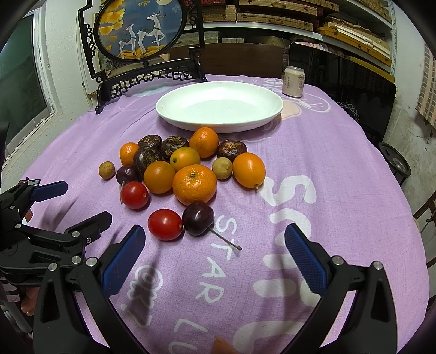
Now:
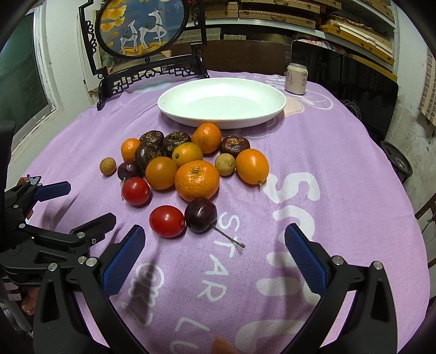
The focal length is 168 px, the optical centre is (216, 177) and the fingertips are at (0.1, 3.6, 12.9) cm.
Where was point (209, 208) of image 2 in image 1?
[206, 211]
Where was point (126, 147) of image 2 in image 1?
[125, 151]
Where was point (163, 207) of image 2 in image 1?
[161, 210]
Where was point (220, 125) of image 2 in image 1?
[217, 129]
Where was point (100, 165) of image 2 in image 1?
[99, 169]
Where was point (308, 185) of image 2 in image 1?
[305, 188]
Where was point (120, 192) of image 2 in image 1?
[118, 196]
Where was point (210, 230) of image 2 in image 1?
[207, 233]
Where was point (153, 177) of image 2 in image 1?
[151, 181]
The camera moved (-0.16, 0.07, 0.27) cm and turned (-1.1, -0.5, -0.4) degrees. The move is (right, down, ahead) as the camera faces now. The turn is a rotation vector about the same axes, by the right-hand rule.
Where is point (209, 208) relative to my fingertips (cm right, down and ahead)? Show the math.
Match in image 1: (206, 211)
Lens distortion: small
With the camera's turn undone = (206, 211) rotated by (1.1, 0.5, 0.4) degrees = (207, 208)
Parallax in x = 207 - 209 = -2 px, too small to triangulate
Estimated depth: about 14.3 cm
Right of the camera = (x - centre x) * depth / focal length = (209 - 216) * 14.3 / 168 = -0.6 cm
Down from the camera = (y - centre y) * depth / focal length = (208 - 177) * 14.3 / 168 = 2.6 cm
From the fingertips = (right, down, depth) - fingertips = (-0.6, 2.6, 14.3) - (0.1, 3.6, 12.9) = (-0.7, -1.0, 1.4) cm
Between the fingers? no
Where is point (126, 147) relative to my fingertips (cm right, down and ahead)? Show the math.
Match in image 1: (125, 151)
Lens distortion: too large to triangulate
Estimated depth: about 19.6 cm
Right of the camera: about -11.8 cm
Down from the camera: about -4.0 cm
From the fingertips = (right, down, depth) - fingertips = (-11.8, -4.0, 19.6) - (0.1, 3.6, 12.9) = (-11.9, -7.6, 6.7) cm
Between the fingers? no
